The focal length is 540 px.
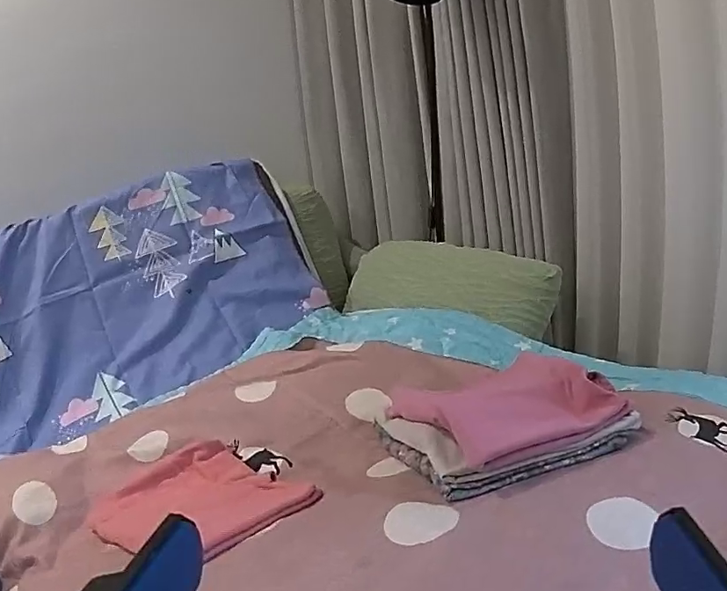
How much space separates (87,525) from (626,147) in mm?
1150

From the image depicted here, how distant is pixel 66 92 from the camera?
4.047 ft

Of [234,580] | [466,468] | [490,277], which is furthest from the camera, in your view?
[490,277]

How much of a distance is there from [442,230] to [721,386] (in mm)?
890

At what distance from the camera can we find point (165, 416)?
2.719 feet

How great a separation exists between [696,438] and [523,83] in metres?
0.865

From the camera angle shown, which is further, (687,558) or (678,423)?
(678,423)

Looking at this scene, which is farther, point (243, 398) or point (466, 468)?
point (243, 398)

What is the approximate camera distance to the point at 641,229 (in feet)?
3.325

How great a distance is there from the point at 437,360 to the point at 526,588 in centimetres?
56.2

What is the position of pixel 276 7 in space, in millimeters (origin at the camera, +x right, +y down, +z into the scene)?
(-314, -973, 1632)

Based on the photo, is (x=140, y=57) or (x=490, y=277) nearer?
(x=490, y=277)

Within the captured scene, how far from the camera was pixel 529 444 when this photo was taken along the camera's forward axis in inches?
19.25

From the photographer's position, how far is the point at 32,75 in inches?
45.82

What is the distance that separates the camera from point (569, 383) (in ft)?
1.914

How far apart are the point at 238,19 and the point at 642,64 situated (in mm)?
1214

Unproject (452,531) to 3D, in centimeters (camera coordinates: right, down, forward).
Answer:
(7.2, 19.7, 41.9)

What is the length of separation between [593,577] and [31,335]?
112.4 cm

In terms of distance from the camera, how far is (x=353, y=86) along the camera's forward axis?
5.133 feet

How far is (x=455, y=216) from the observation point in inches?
53.82

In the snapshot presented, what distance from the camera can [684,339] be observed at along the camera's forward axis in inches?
38.08

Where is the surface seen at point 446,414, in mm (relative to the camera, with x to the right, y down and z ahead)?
(85, 123, 550)

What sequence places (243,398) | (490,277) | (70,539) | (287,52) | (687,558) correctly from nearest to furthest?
(687,558) < (70,539) < (243,398) < (490,277) < (287,52)
